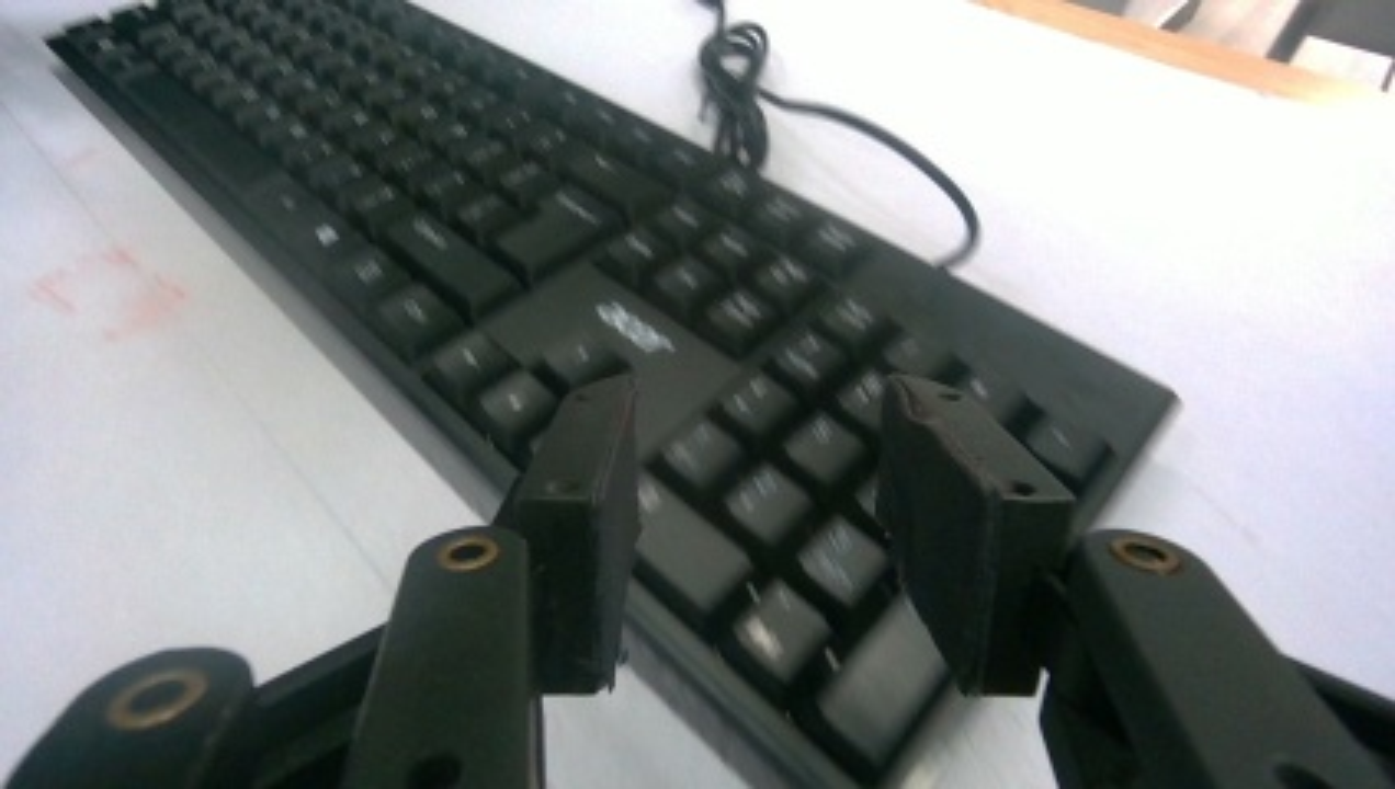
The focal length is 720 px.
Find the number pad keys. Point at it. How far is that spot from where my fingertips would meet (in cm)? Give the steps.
Where the fingertips would meet: pixel (752, 434), depth: about 11.2 cm
Number pad keys: pixel (774, 478), depth: about 15.2 cm
Ahead = object depth - fingertip depth = 15.2 - 11.2 = 4.0 cm
Right of the fingertips: about 0.8 cm
Down from the fingertips: about 1.2 cm
Total distance = sqrt(ahead^2 + right^2 + down^2) = sqrt(4.0^2 + 0.8^2 + 1.2^2) = 4.3 cm
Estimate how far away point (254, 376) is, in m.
0.198
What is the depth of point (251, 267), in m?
0.226
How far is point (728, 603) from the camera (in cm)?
13.7
